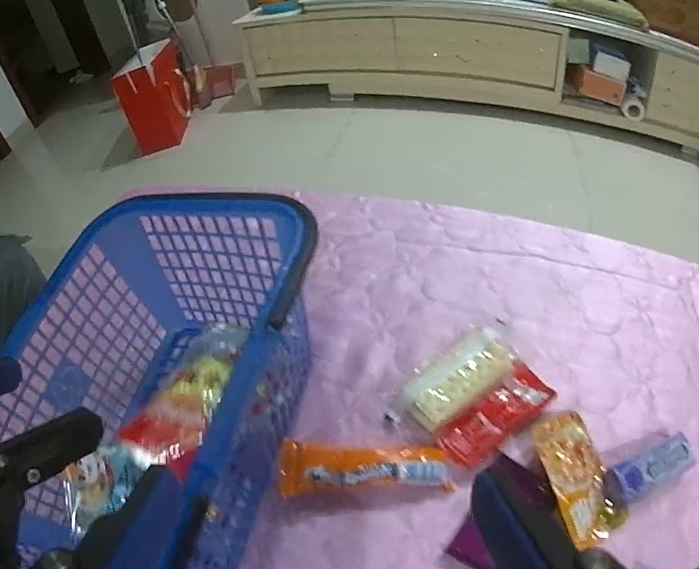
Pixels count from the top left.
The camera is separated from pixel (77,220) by 131 centimetres.
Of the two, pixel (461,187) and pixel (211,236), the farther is pixel (461,187).
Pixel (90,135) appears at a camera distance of 183 centimetres.
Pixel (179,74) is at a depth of 151 centimetres.
